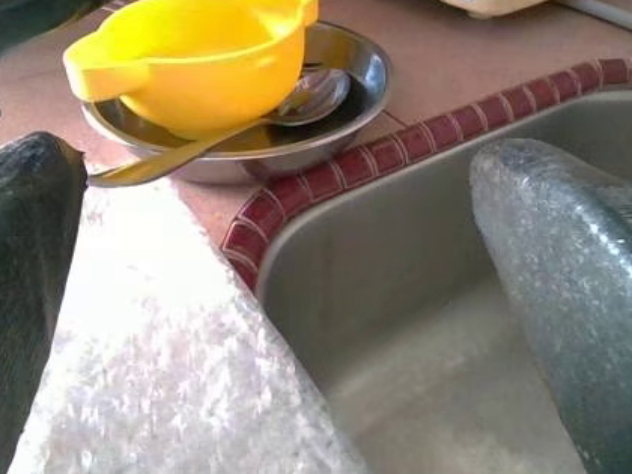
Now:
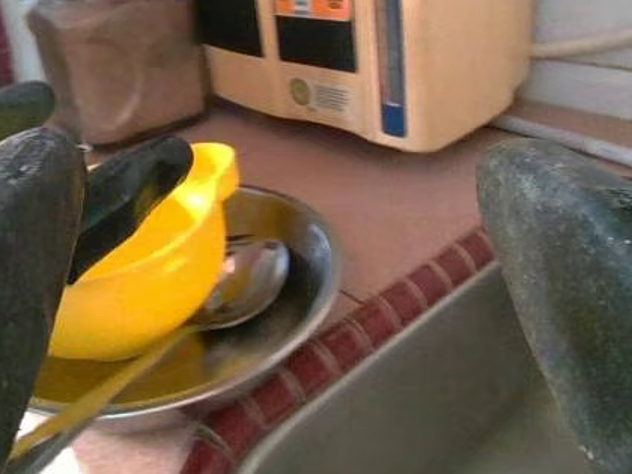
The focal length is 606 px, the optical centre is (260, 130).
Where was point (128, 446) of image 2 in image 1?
[208, 192]
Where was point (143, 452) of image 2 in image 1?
[218, 197]
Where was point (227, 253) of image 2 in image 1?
[302, 74]
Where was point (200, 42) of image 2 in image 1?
out of view
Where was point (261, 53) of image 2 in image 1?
out of view
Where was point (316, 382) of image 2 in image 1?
[358, 178]
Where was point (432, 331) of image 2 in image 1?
[464, 161]
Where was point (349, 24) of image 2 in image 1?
out of view
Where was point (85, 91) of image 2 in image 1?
out of view
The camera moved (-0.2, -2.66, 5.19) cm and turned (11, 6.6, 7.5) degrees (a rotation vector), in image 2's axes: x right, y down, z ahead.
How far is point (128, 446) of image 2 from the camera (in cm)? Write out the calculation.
Same point in image 1: (208, 192)
Lens distortion: small
Corrected for the turn = (208, 192) rotated by (-11, -6.6, -7.5) degrees = (150, 327)
Disparity in y = 327 - 446 = -119 px
Pixels from centre = 327 - 130 = 197 px
Depth = (focal length * move down - pixels from centre * move ahead) / disparity = (606 * (-2.66) - 197 * 5.19) / (-119) = (-1611.96 - 1022.43) / (-119) = -2634.39 / (-119) = 22.1 cm
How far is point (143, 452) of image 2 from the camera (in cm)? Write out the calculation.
Same point in image 1: (218, 197)
Lens distortion: small
Corrected for the turn = (218, 197) rotated by (-11, -6.6, -7.5) degrees = (161, 331)
Disparity in y = 331 - 452 = -121 px
Pixels from centre = 331 - 130 = 201 px
Depth = (focal length * move down - pixels from centre * move ahead) / disparity = (606 * (-2.66) - 201 * 5.19) / (-121) = (-1611.96 - 1043.19) / (-121) = -2655.15 / (-121) = 21.9 cm
